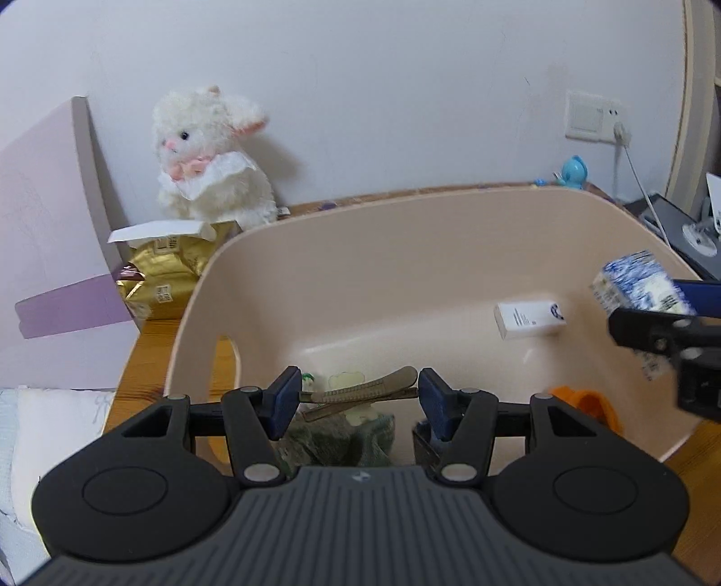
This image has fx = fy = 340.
Is distance camera to the point at [526, 100] smaller than 70cm?
1. No
2. Yes
Answer:
2
What is the depth value of the point at [545, 96]?
1. 25.7cm
2. 41.8cm
Answer:
2
Depth of the point at [139, 483] from the viewer?
1. 4.7cm
2. 3.1cm
3. 7.1cm
4. 10.7cm
Answer:
1
Distance from camera to the point at [287, 206] minus distance to the point at [187, 67]: what is it?
1. 10.8cm
2. 7.2cm
3. 16.2cm
Answer:
3
Estimate depth: the point at [202, 24].
1. 53.9cm
2. 30.3cm
Answer:
2
what is distance of the point at [218, 173] to the camera
1. 33.0cm
2. 9.0cm
3. 17.2cm
4. 4.7cm
Answer:
1
